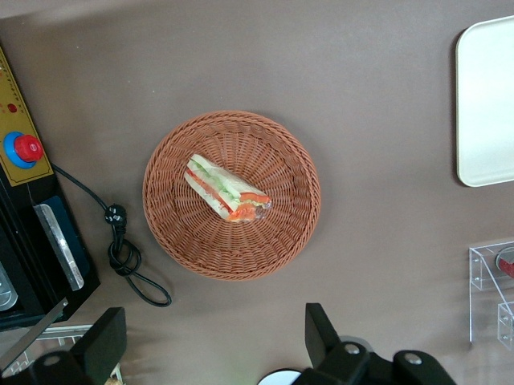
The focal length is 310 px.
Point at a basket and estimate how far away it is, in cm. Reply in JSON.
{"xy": [277, 148], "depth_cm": 52.4}
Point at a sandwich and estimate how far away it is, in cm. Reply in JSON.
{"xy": [226, 190], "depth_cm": 45.4}
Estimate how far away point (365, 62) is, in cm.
50.5
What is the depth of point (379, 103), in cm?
52.2
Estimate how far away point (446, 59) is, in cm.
50.2
